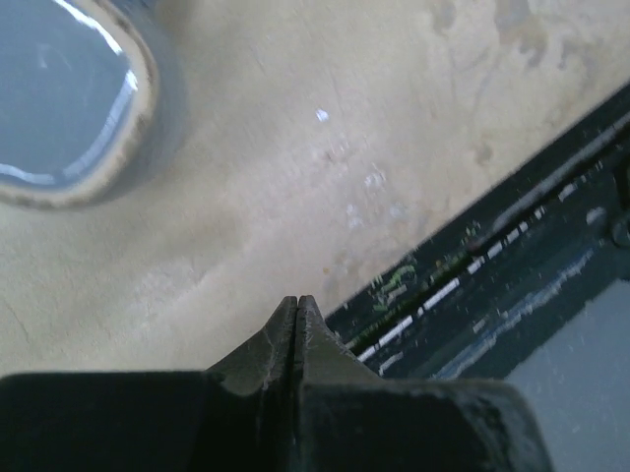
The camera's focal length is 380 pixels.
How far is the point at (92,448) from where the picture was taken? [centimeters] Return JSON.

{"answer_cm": 2.9}

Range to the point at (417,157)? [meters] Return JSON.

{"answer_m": 0.210}

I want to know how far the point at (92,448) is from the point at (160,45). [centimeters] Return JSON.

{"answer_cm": 15.5}

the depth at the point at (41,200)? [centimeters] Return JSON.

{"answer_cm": 14.8}

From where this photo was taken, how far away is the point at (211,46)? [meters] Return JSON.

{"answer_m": 0.154}

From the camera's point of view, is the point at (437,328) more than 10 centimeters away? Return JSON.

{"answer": true}

